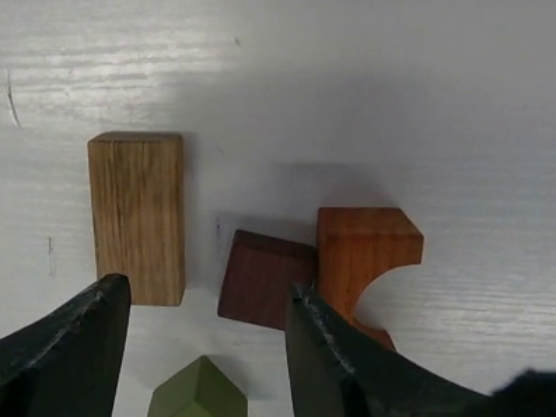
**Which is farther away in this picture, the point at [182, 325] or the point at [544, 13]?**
point at [182, 325]

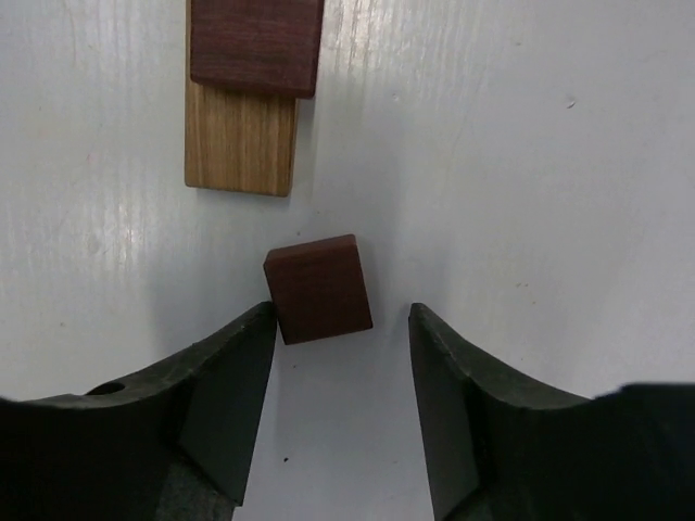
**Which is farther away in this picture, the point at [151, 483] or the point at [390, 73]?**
point at [390, 73]

